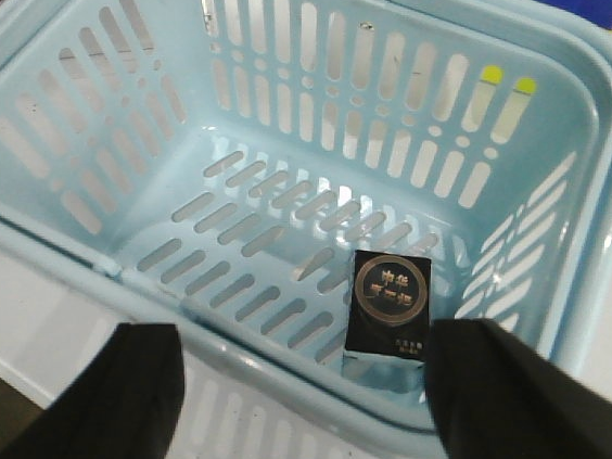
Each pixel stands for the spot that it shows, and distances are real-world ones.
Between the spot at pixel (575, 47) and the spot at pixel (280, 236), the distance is 24 centimeters.
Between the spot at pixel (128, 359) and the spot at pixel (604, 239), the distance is 19 centimeters.
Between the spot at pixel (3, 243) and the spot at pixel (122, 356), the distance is 16 centimeters.
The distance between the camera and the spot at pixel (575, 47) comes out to 26 centimeters.
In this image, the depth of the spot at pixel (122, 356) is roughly 10 centimeters.
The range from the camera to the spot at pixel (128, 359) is 10 centimeters.
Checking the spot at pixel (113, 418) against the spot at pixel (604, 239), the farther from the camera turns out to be the spot at pixel (604, 239).
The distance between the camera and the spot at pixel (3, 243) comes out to 22 centimeters.
